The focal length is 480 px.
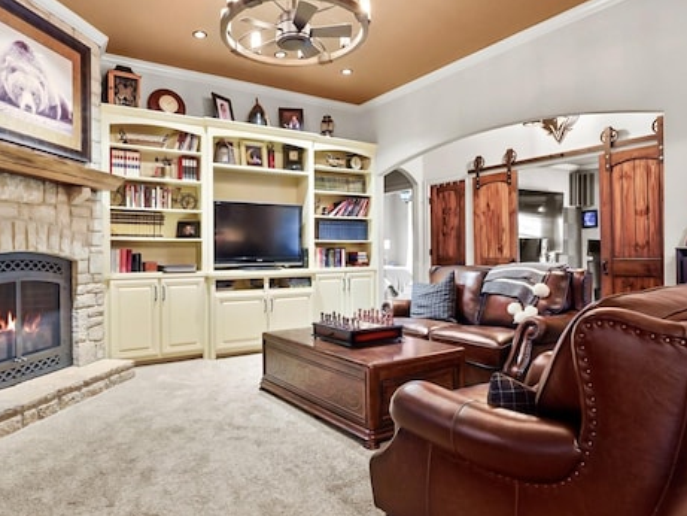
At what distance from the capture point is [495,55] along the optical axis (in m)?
4.59

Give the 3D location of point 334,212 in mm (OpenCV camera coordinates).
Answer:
(-125, -551, 5840)

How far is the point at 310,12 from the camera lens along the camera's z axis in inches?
109

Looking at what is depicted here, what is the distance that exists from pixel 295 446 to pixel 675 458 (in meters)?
1.85

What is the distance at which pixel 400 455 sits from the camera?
1.67m

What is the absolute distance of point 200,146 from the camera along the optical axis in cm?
473

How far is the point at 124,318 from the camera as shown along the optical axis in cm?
413

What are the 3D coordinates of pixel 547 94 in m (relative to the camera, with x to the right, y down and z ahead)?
(1.70, -1.37, 4.22)

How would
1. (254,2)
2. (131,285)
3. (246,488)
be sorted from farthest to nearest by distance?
(131,285)
(254,2)
(246,488)

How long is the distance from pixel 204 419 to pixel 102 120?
113 inches

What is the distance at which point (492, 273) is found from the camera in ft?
13.7

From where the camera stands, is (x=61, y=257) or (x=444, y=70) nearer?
(x=61, y=257)

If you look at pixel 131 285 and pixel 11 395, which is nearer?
pixel 11 395

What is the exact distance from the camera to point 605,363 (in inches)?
44.3

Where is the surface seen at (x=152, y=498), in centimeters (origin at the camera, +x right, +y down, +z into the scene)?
(-82, 104, 195)

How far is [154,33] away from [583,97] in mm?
3566

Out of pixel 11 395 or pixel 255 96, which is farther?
pixel 255 96

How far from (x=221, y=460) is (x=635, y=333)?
1977mm

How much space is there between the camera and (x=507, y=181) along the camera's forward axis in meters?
6.63

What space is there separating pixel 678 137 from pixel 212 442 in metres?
3.60

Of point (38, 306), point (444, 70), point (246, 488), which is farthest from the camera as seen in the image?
point (444, 70)

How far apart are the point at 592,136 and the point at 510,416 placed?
18.1 ft

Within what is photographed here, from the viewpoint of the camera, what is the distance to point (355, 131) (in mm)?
6318
